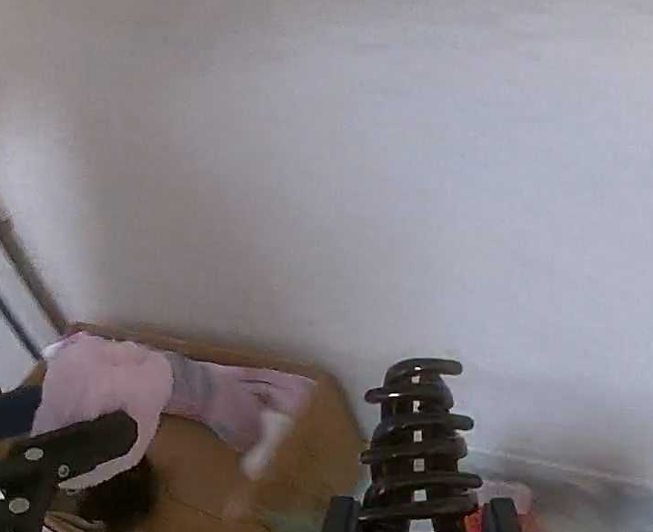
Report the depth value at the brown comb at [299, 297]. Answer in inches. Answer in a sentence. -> The camera can't see the brown comb from here.
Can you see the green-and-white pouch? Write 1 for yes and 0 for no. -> 0
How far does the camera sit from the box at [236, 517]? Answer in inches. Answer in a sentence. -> The box at [236, 517] appears at a camera distance of 11 inches.
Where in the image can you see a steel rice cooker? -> No steel rice cooker in view, so I can't say.
